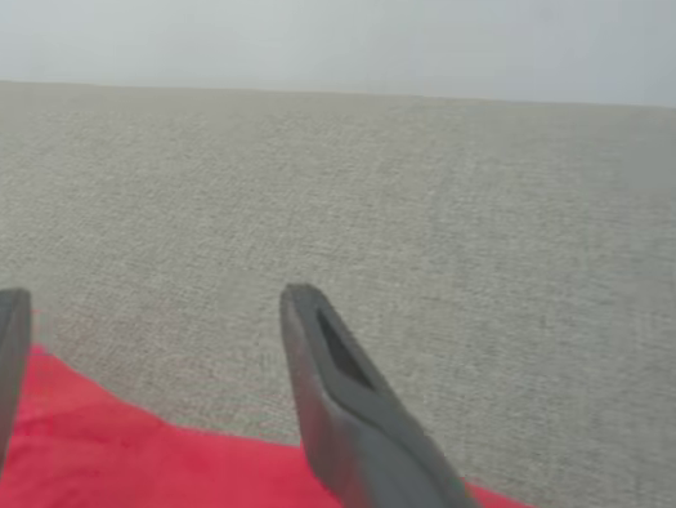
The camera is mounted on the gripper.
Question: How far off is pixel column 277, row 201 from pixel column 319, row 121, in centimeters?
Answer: 9.1 centimeters

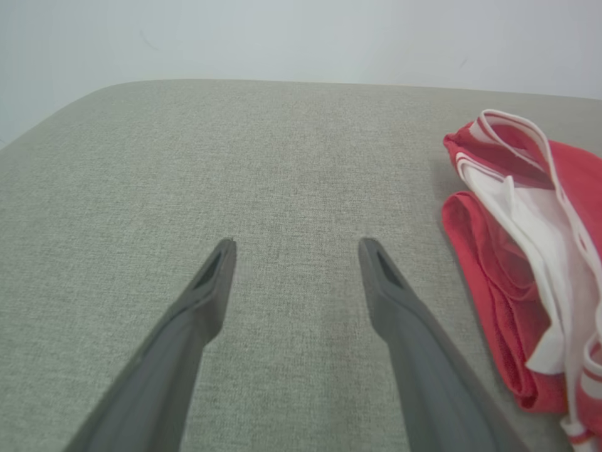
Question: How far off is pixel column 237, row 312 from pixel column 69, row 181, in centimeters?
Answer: 18.2 centimeters

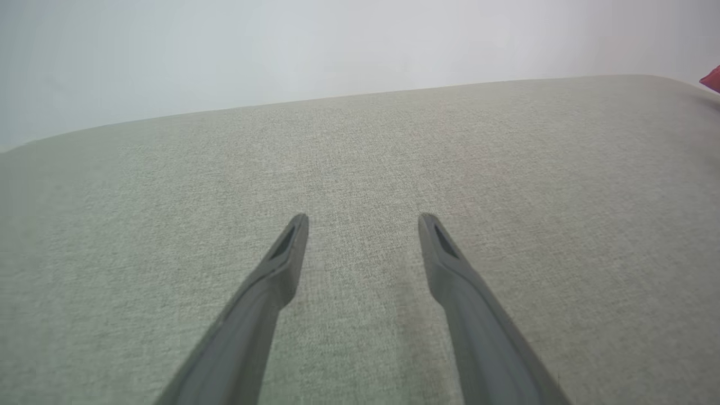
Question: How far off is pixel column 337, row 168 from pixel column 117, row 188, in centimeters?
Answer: 17.0 centimeters

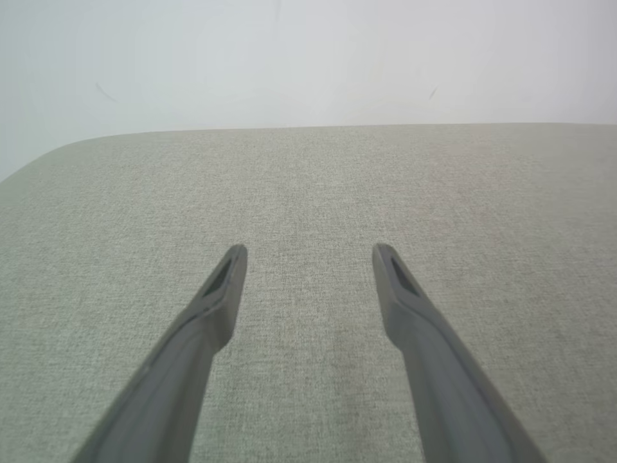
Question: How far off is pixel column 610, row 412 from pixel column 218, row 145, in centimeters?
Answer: 38.3 centimeters

